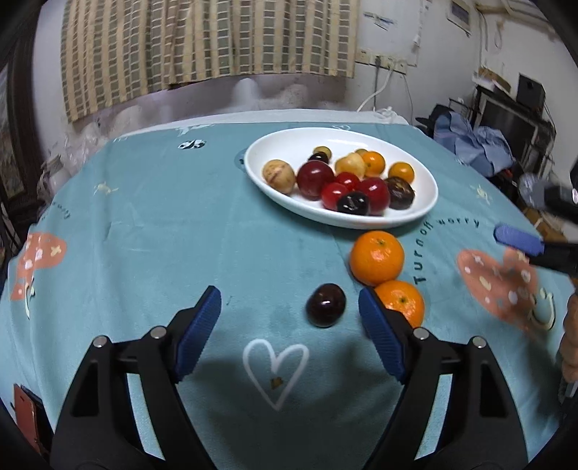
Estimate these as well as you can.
Q1. Moving the white oval plate near (275, 197) so it sits at the dark plum near (326, 306): farther from the camera, or closer to the camera?
A1. Closer

Q2. Tell me whether the white oval plate near (275, 197) needs to go down or up in the image to reach the dark plum near (326, 306).
A2. Down

Q3. Check this for me: is the dark plum near (326, 306) wider than 2 centimetres? Answer yes or no.
A3. Yes

